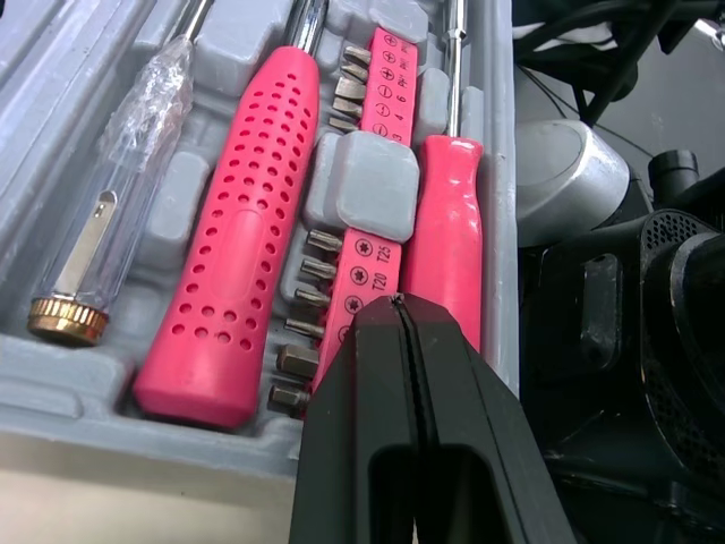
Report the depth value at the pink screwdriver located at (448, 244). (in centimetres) 11.0 centimetres
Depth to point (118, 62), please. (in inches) 4.1 inches
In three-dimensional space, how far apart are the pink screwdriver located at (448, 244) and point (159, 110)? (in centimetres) 7.3 centimetres
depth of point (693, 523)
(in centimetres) 12.2 centimetres
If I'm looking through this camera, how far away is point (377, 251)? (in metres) 0.108 metres
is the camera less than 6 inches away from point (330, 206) yes
